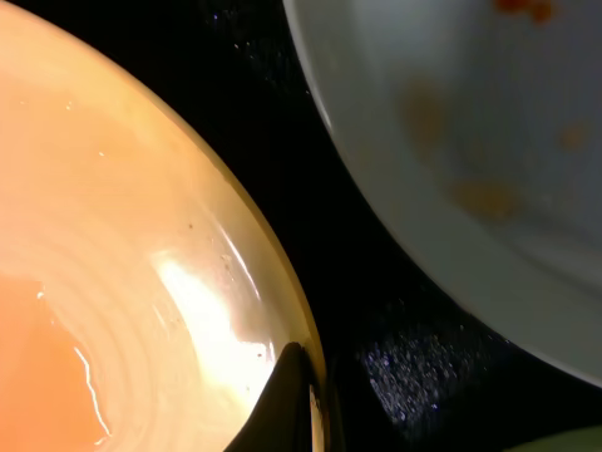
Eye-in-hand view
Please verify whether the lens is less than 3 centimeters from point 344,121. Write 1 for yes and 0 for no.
0

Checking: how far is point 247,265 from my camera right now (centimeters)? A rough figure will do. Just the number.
10

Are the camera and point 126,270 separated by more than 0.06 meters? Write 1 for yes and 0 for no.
1

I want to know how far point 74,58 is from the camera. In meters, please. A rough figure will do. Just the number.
0.09

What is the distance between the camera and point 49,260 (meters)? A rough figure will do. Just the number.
0.11

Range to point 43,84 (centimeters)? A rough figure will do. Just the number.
9

